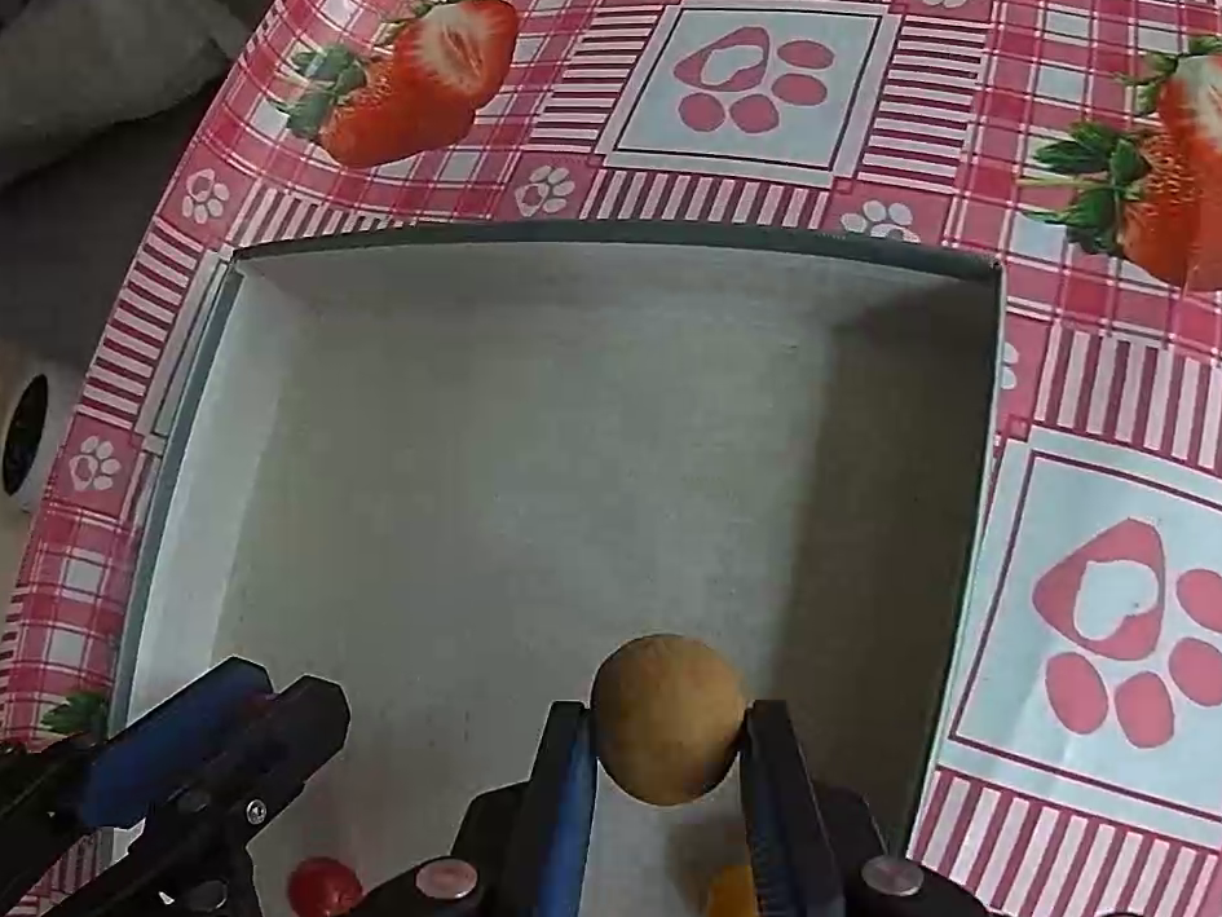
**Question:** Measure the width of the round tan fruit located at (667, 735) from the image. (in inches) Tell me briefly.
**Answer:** 0.9 in or so.

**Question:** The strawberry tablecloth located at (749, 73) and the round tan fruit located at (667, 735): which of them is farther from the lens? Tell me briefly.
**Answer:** The strawberry tablecloth is the farther one.

